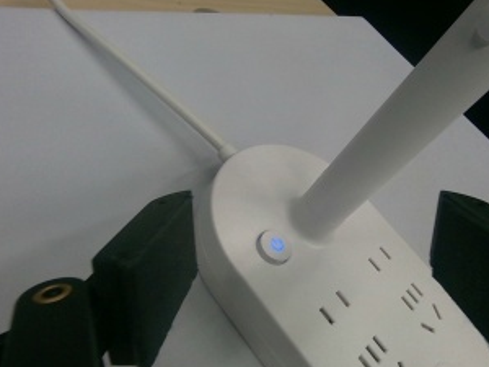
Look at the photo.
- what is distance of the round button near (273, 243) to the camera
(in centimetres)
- That's 15.4 cm.
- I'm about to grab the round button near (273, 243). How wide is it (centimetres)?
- It's about 1.5 cm across.
